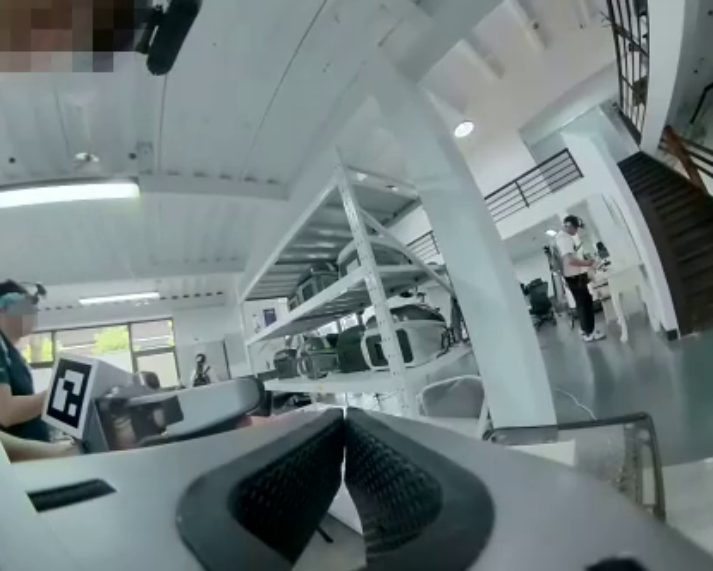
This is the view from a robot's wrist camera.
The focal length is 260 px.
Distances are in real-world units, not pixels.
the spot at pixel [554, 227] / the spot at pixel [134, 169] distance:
6.18 m
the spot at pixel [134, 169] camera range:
1.48 m
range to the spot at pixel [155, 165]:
1.54 m
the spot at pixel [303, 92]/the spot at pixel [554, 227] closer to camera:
the spot at pixel [303, 92]
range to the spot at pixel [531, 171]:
4.33 m
